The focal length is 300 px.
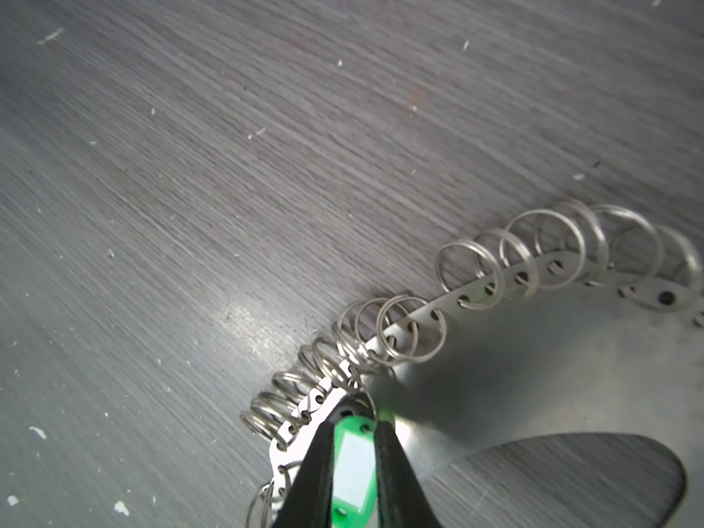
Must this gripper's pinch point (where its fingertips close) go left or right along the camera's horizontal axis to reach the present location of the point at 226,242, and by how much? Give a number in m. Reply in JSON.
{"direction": "left", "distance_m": 0.056}

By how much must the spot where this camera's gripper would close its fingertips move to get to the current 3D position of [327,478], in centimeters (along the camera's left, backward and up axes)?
(0.6, 2.1, 0.1)

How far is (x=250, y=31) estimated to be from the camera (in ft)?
0.401

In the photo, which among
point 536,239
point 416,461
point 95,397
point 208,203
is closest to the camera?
point 416,461

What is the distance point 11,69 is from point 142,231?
12.9 centimetres

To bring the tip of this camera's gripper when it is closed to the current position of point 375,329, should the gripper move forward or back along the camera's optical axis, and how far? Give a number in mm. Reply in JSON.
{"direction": "forward", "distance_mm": 19}

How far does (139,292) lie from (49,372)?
0.091 m

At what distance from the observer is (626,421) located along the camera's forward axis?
0.291 ft

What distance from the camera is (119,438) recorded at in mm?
162

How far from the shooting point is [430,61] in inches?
3.99

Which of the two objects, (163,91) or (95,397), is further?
(95,397)

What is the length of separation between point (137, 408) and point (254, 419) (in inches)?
2.86

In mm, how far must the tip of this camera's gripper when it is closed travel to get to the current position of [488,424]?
48

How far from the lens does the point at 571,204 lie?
0.297 feet

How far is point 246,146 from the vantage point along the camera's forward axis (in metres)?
0.126

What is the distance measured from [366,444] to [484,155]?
0.342ft

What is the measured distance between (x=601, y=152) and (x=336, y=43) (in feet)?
0.313

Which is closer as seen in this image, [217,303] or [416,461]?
[416,461]

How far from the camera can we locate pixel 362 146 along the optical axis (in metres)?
0.110

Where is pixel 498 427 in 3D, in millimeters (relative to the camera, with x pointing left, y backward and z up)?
(-51, -100, -53)

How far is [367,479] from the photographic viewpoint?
110 millimetres

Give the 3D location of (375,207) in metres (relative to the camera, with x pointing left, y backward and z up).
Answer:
(-0.009, -0.110, 0.020)

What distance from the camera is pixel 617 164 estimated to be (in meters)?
0.086

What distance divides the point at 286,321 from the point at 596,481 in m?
0.119

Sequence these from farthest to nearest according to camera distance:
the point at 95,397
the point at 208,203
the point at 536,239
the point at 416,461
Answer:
the point at 95,397, the point at 208,203, the point at 536,239, the point at 416,461

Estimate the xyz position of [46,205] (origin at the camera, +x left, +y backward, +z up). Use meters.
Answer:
(0.171, -0.169, 0.031)
